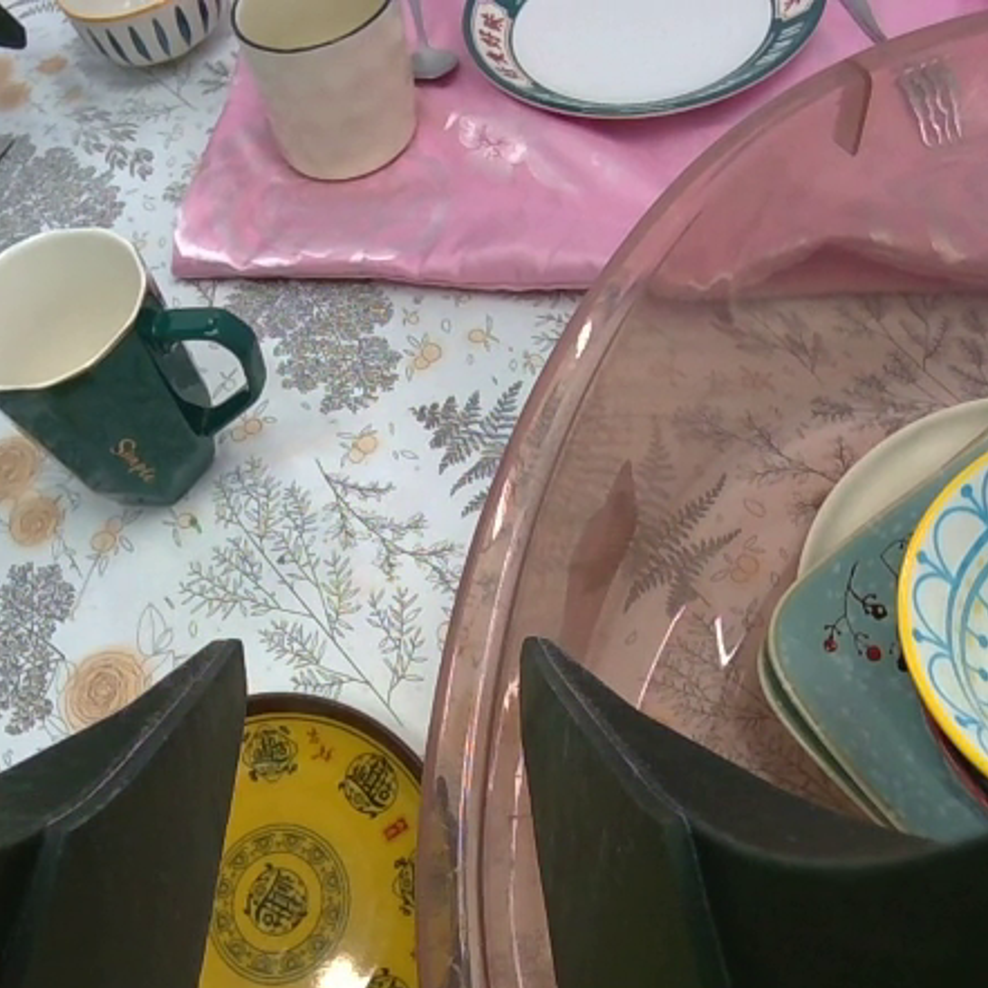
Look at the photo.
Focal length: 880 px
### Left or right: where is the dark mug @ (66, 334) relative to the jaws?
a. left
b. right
a

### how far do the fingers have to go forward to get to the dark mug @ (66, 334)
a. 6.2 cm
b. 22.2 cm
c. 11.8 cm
b

